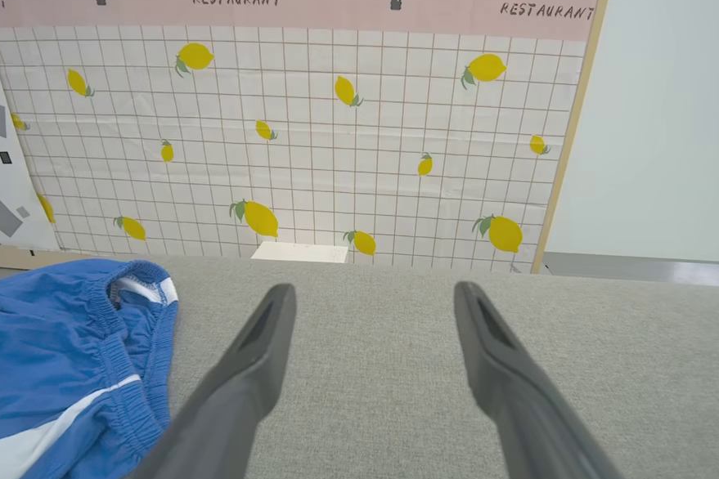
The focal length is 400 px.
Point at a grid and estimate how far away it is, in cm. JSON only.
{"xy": [336, 181], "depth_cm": 92.6}
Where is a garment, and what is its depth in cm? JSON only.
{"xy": [9, 405], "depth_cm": 22.2}
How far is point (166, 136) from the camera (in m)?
0.908
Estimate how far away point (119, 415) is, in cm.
22.1
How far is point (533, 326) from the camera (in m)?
0.355
